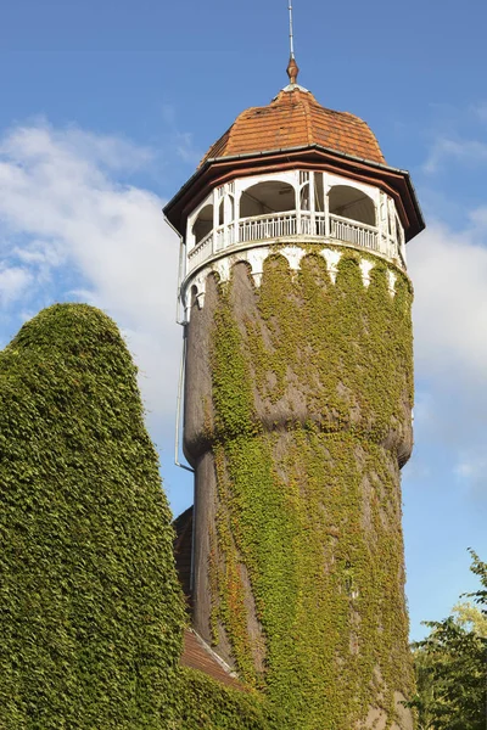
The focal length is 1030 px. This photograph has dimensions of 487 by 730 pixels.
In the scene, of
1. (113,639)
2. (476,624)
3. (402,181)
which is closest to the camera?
(113,639)

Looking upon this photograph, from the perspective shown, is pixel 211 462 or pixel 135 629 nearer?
pixel 135 629

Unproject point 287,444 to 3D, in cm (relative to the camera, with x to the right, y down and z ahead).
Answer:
(86, 155, 2006)

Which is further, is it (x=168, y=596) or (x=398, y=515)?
(x=398, y=515)

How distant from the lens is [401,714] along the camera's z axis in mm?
19047

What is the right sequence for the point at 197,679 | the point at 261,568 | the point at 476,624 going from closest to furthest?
1. the point at 197,679
2. the point at 261,568
3. the point at 476,624

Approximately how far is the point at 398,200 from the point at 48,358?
13.1 m

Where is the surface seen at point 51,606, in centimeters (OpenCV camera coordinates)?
(-229, 289, 1232)

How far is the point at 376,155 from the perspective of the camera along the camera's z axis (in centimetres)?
2409

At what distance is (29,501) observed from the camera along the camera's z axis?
40.6 feet

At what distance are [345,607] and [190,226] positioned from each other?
10094 mm

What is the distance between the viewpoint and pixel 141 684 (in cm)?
1336

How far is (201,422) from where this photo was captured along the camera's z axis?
21172 millimetres

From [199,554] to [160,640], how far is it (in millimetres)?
7106

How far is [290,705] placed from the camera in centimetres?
1811

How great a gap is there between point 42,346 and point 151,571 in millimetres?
3380

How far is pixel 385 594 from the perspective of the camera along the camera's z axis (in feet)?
64.3

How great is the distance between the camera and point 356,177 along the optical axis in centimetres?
2309

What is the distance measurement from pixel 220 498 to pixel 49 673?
8639 millimetres

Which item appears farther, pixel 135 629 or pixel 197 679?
pixel 197 679

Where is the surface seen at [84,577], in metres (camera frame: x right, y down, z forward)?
(-1.99, 2.65, 12.88)

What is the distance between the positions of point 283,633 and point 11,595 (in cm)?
790

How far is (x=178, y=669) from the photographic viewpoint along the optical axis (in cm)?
1419
